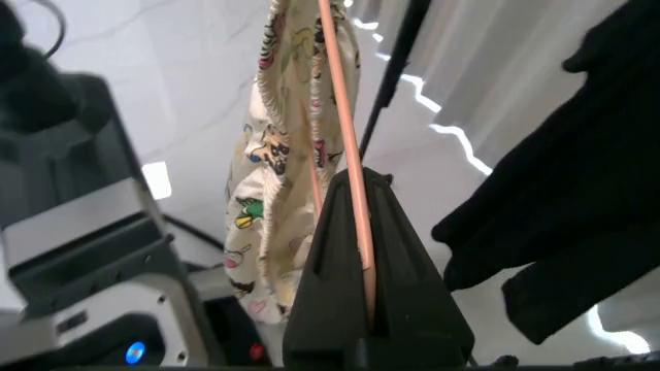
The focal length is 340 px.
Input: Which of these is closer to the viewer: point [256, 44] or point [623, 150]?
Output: point [623, 150]
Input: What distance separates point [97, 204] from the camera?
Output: approx. 14.9 in
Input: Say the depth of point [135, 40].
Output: approx. 62.5 in
